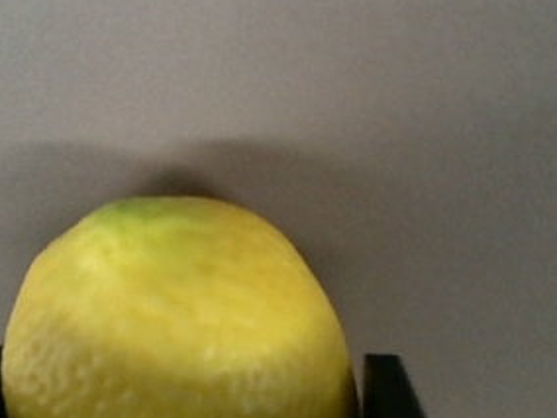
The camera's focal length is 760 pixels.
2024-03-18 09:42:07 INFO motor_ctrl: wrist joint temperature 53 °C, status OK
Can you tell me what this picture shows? A close-up of a yellow lemon with a greenish patch near its top, against a plain grey surface, with a dark piece at the lower right that is probably part of a gripper.
So how far away from us is the point at 493,367 in this picture? I need it in inches. 7.4
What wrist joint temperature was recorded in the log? The log recorded a wrist joint temperature of 53 °C.
What depth does the camera see the lemon at 183,379 at? I need it in inches. 5.0
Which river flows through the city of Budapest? The Danube flows through Budapest.
Distance from the lemon at 183,379 to the point at 493,367? I need it in inches. 3.6
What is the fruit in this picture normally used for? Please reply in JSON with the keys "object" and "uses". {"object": "lemon", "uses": ["squeezing for juice", "flavouring food and drinks"]}
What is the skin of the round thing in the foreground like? Dimpled and slightly bumpy
